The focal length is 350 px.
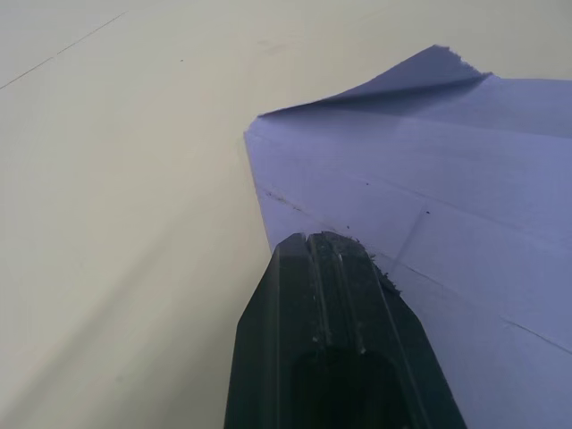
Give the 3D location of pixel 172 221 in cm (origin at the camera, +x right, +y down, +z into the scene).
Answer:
(-3.8, 0.2, 11.7)

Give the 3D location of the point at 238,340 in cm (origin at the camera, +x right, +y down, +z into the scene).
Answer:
(-0.9, 2.2, 6.3)

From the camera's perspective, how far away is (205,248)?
109 mm

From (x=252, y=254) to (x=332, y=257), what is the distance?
0.041 m

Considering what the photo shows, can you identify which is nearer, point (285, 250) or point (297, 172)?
point (285, 250)

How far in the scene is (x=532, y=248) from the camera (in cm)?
9.0

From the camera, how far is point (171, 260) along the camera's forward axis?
0.107 m

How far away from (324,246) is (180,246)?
54mm

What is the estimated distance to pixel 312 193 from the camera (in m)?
0.111

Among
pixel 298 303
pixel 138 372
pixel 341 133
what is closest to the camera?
pixel 298 303

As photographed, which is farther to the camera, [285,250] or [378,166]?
[378,166]

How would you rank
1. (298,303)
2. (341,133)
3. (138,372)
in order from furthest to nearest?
1. (341,133)
2. (138,372)
3. (298,303)

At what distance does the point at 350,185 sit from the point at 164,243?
0.061 meters

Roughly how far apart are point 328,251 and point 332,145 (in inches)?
2.24

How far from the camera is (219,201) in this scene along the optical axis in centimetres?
12.1

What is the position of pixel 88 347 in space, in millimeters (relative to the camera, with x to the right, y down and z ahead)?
(-53, 36, 93)

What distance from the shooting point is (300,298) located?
0.204 ft

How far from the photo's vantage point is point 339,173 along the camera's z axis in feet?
0.372

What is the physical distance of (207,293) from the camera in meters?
0.099

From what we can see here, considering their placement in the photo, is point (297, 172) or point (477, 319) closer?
point (477, 319)

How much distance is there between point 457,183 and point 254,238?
0.212 feet

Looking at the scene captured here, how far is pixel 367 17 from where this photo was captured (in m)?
0.187

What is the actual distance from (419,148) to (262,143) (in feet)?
0.178
